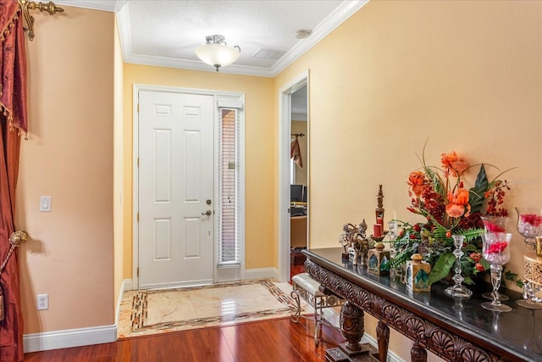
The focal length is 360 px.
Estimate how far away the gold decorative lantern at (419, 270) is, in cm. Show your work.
Edges: (418, 253), (418, 292)
Actual span ≈ 16.8 cm
Span in pixels = 292 - 253 = 39 px
Distance = focal length * actual span / span in pixels = 360 * 16.8 / 39 = 155.1 cm
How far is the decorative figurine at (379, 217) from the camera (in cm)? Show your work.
Edges: (382, 186), (375, 242)
Actual span ≈ 36.6 cm
Span in pixels = sqrt((382 - 375)^2 + (242 - 186)^2) = 56 px
Distance = focal length * actual span / span in pixels = 360 * 36.6 / 56 = 235.3 cm
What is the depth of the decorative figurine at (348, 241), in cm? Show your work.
Edges: (352, 223), (342, 254)
Actual span ≈ 19.6 cm
Span in pixels = sqrt((352 - 342)^2 + (254 - 223)^2) = 33 px
Distance = focal length * actual span / span in pixels = 360 * 19.6 / 33 = 213.8 cm
